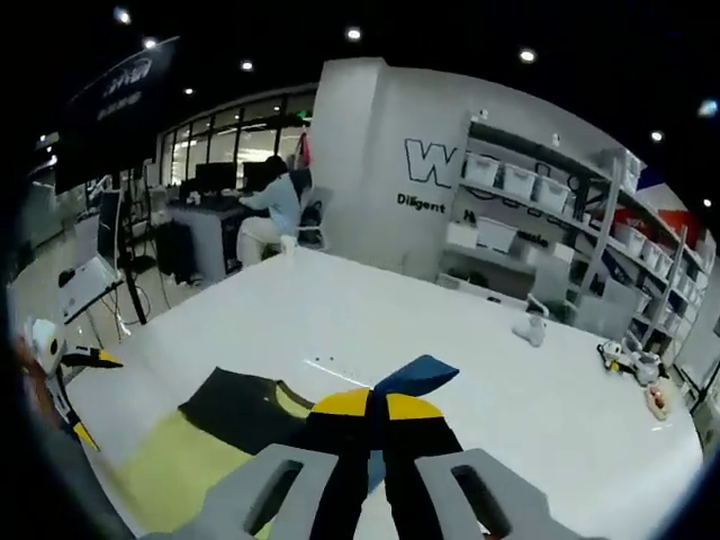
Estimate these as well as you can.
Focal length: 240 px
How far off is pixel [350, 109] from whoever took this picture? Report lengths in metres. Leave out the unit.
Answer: 2.03
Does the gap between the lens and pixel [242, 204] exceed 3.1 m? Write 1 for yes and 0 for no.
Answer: 0
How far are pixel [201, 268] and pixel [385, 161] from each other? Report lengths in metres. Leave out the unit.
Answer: 2.28
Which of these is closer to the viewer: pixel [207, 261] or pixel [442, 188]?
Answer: pixel [207, 261]
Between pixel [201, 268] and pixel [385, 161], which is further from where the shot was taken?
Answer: pixel [385, 161]
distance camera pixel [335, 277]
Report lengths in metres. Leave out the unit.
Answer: 0.90
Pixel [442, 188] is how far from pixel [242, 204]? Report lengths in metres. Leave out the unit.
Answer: 2.04
